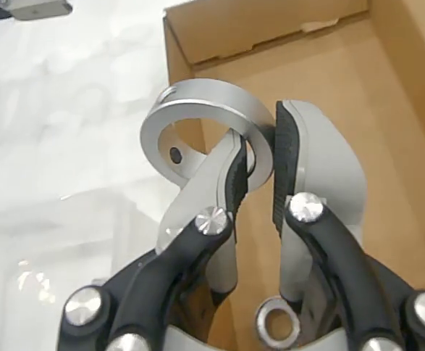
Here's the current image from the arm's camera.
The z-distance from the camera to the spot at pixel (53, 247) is 373 mm.
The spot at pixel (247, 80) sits 348 mm from the camera.
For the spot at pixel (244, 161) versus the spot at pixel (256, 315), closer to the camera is the spot at pixel (244, 161).
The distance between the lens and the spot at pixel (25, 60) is 462 mm.
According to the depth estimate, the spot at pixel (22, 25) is 485 mm from the camera.
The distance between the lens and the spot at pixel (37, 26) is 478 mm.
